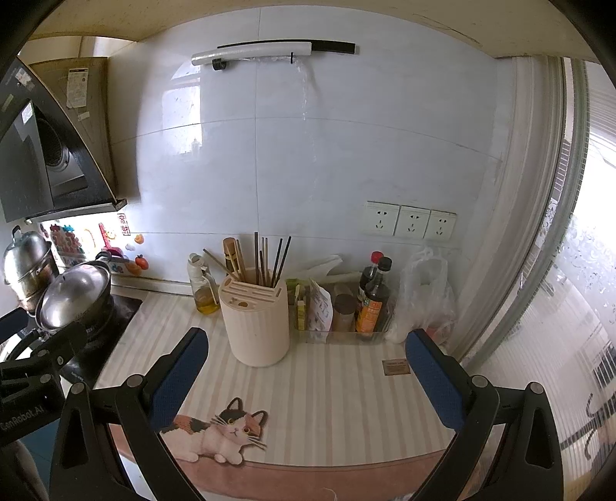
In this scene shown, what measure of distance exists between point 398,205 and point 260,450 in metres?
0.64

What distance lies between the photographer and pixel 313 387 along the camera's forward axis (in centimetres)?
50.4

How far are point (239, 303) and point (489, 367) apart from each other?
2.367ft

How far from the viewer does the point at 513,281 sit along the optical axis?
442 millimetres

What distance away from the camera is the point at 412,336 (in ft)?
0.36

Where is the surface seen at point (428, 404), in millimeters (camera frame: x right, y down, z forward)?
(289, 346, 451)

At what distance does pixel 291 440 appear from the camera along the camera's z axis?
1.282 ft

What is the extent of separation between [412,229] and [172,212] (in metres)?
0.65

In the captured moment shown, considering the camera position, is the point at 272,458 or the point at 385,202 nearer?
the point at 272,458

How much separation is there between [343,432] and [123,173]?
2.829 ft

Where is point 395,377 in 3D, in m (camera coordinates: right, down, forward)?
(0.219, 0.292, 0.525)

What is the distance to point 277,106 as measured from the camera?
16.70 inches

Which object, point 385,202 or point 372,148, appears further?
point 385,202

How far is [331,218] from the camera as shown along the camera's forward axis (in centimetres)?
57.6

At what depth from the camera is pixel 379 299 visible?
53.8cm

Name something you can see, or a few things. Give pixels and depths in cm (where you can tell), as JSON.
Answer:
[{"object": "plastic bag", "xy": [424, 297], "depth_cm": 52.8}, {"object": "cream round utensil holder", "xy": [256, 320], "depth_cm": 44.7}, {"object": "clear condiment tray", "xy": [347, 335]}]

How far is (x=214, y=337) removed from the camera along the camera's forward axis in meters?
0.60
